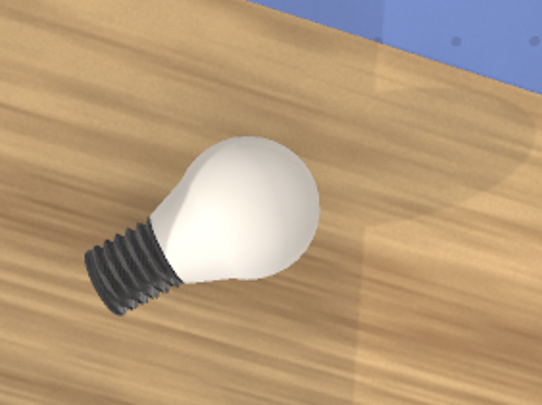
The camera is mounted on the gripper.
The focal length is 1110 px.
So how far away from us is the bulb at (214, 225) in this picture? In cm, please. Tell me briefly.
About 22.6 centimetres from the camera.
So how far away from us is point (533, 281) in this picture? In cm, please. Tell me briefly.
About 26.9 centimetres from the camera.
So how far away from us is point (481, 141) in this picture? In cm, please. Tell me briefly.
About 25.5 centimetres from the camera.
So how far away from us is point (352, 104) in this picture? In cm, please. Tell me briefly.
About 24.9 centimetres from the camera.
